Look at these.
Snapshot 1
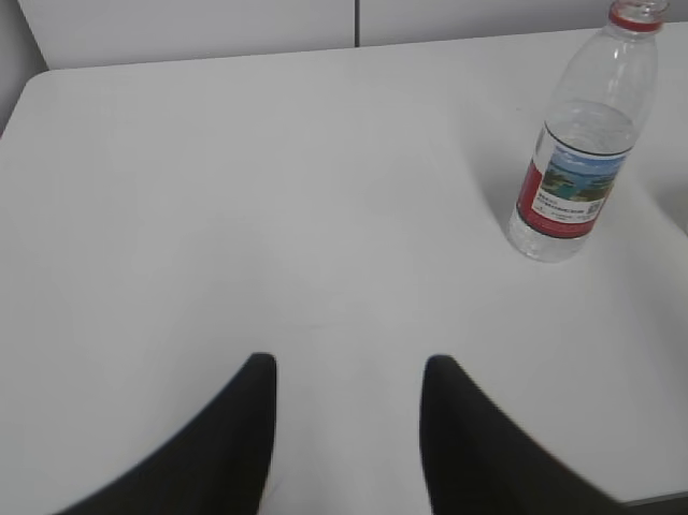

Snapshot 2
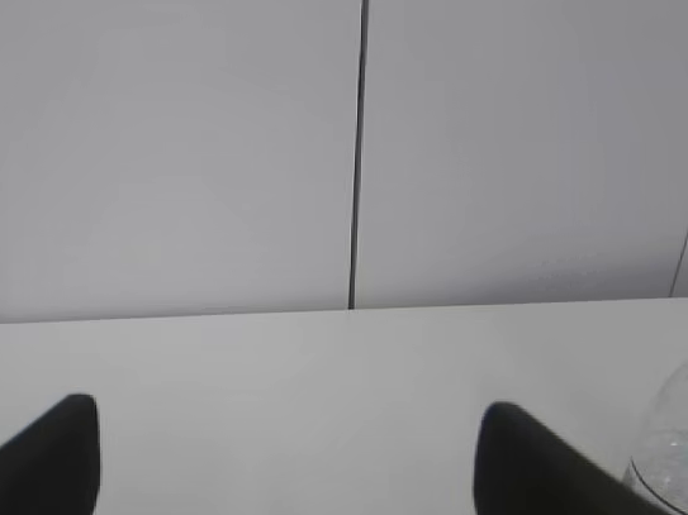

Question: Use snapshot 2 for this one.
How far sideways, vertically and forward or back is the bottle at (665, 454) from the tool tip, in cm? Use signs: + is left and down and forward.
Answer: (-18.0, +11.9, +15.0)

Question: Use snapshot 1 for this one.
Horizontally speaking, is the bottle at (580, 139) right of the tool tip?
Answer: yes

